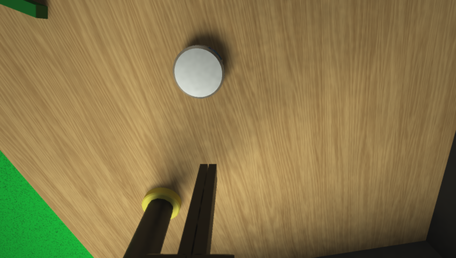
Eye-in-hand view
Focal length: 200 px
**Is the block at a distance of less than 80 cm from the tips of the gripper fingers? Format: JSON**
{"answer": true}

**Left or right of the claw is the can? Format: JSON**
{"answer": "left"}

**Wrist camera view: which way, up or down, to aim the gripper at the can? Format: JSON**
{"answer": "up"}

**The can is how far from the camera (cm)? Format: JSON**
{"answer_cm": 31.7}

